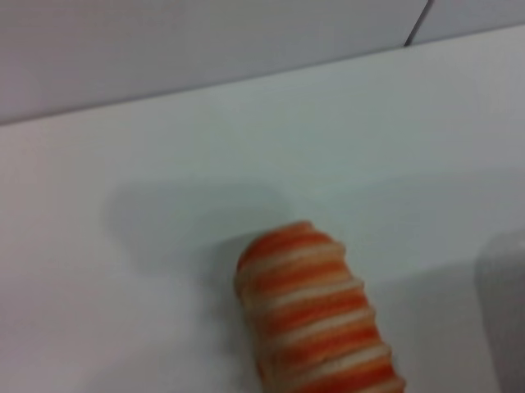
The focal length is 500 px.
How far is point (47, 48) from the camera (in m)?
0.270
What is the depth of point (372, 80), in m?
0.348
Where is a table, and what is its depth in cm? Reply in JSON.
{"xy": [247, 139], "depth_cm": 32.0}
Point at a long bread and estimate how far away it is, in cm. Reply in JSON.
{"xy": [316, 307], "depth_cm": 23.3}
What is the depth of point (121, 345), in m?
0.261
